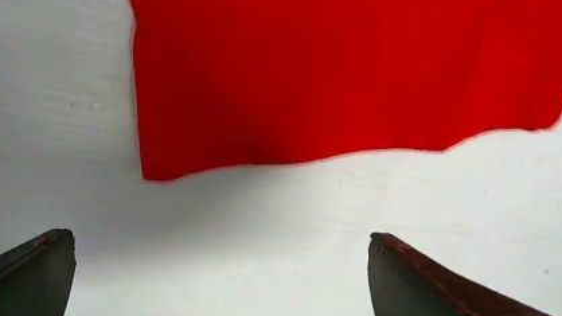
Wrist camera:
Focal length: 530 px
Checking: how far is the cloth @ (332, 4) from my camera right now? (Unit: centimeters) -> It's roughly 15.3 centimetres from the lens.
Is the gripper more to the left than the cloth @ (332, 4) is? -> yes
